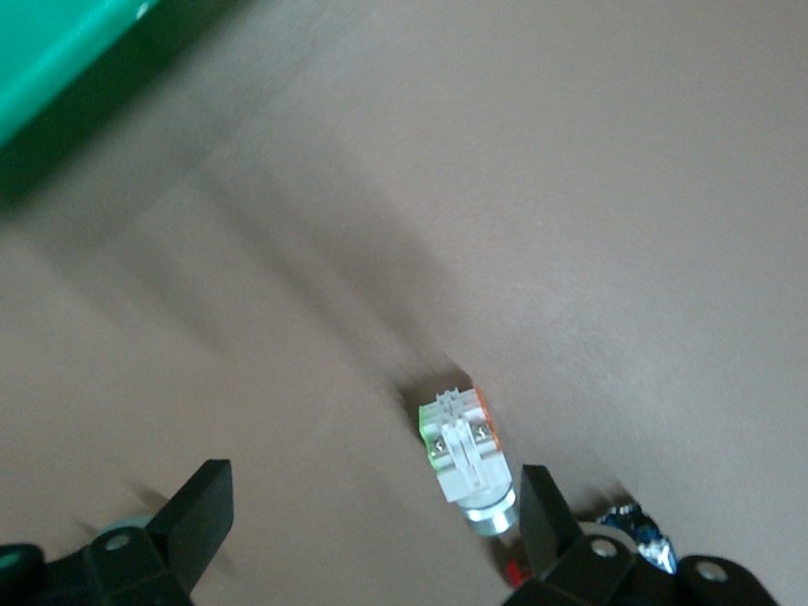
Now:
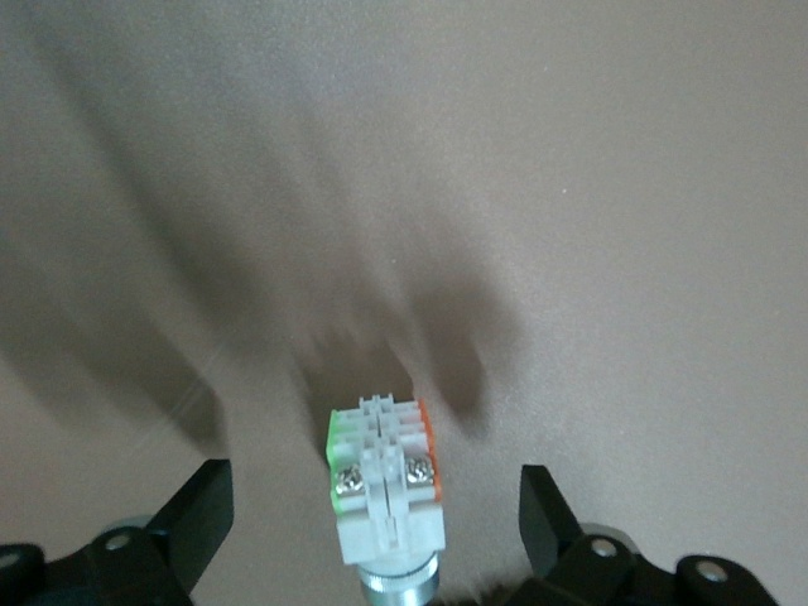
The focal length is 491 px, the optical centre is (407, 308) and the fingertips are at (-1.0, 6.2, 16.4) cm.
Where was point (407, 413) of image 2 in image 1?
[468, 397]
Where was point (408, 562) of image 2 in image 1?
[492, 496]
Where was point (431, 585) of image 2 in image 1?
[513, 510]
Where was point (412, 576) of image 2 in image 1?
[497, 505]
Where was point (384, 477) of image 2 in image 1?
[459, 440]
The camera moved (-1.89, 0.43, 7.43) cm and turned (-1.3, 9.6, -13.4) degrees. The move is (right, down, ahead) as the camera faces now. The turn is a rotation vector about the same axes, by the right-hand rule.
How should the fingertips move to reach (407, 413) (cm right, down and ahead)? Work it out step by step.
Match in image 1: (468, 397)
Lens distortion: small
With the camera's turn undone = (468, 397) rotated by (1.3, -9.6, 13.4) degrees = (365, 387)
Parallax in x = 365 - 407 = -42 px
Pixels from centre = 365 - 407 = -42 px
Depth = (focal length * move right - pixels from centre * move ahead) / parallax = (491 * (-1.89) - (-42) * 7.43) / (-42) = (-927.99 - (-312.06)) / (-42) = -615.93 / (-42) = 14.7 cm
Right of the camera = (x - centre x) * depth / focal length = (407 - 407) * 14.7 / 491 = 0.0 cm
Down from the camera = (y - centre y) * depth / focal length = (413 - 308) * 14.7 / 491 = 3.1 cm
Offset = (right, down, depth) - fingertips = (0.0, 3.1, 14.7) - (-1.0, 6.2, 16.4) = (1.0, -3.1, -1.7) cm
Between the fingers? no
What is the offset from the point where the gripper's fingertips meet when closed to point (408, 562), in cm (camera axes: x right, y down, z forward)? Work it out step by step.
Match in image 1: (492, 496)
Lens distortion: small
With the camera's turn undone = (492, 496) rotated by (1.3, -9.6, 13.4) degrees = (366, 487)
Parallax in y = 487 - 562 = -75 px
Pixels from centre = 487 - 308 = 179 px
Depth = (focal length * move down - pixels from centre * move ahead) / parallax = (491 * 0.43 - 179 * 7.43) / (-75) = (211.13 - 1329.97) / (-75) = -1118.84 / (-75) = 14.9 cm
Right of the camera = (x - centre x) * depth / focal length = (408 - 407) * 14.9 / 491 = 0.0 cm
Down from the camera = (y - centre y) * depth / focal length = (562 - 308) * 14.9 / 491 = 7.7 cm
Offset = (right, down, depth) - fingertips = (0.0, 7.7, 14.9) - (-1.0, 6.2, 16.4) = (1.0, 1.5, -1.5) cm
Between the fingers? maybe
